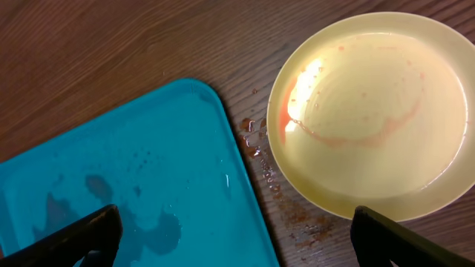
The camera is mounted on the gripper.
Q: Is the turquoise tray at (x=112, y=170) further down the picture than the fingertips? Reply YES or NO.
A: NO
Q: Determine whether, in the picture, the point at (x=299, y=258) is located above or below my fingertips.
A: Below
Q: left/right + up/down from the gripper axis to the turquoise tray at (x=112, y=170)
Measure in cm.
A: Left by 16.8 cm, then down by 11.1 cm
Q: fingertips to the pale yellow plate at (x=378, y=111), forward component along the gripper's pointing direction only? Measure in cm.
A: 14.3 cm
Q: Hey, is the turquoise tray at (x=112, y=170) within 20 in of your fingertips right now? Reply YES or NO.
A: YES
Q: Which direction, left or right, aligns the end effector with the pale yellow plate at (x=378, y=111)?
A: Right
